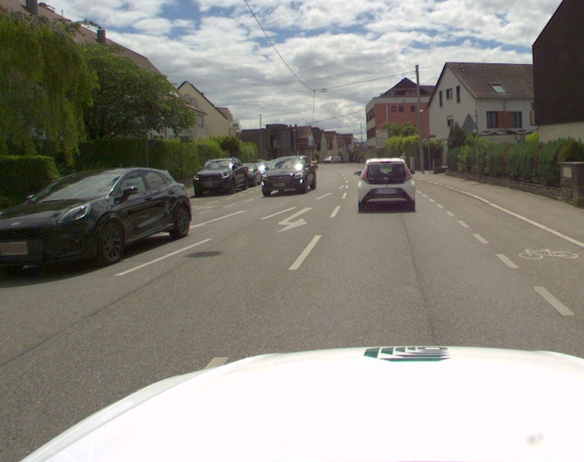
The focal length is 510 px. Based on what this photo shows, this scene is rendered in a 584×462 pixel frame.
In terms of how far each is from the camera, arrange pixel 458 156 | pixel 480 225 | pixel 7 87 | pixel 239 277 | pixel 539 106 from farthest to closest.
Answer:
1. pixel 458 156
2. pixel 539 106
3. pixel 7 87
4. pixel 480 225
5. pixel 239 277

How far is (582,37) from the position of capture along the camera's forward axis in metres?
20.5

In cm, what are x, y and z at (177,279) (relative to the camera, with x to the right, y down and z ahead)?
(-137, 57, 719)

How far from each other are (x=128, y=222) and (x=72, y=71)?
8502 millimetres

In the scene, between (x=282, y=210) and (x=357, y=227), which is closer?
(x=357, y=227)

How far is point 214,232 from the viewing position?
1159 cm

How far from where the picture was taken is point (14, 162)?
776 inches

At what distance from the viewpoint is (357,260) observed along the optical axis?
24.7ft

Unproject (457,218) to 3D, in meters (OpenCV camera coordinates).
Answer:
(4.00, -0.27, 11.87)

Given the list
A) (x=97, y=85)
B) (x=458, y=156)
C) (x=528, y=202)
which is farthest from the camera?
(x=458, y=156)

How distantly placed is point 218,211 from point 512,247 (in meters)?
10.9

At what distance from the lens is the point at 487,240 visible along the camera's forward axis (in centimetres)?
866

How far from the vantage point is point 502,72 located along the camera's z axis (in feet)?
159

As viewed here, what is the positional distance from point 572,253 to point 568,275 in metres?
1.48

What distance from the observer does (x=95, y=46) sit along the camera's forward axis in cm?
2812

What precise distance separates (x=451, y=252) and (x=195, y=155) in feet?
93.3

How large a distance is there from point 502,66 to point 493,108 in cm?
848

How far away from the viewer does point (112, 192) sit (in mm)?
10916

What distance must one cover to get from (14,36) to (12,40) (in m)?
1.11

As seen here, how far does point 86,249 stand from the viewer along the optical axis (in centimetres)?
848

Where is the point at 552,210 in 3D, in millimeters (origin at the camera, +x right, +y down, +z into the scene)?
(6636, -428, 12043)

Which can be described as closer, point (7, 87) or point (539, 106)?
point (7, 87)
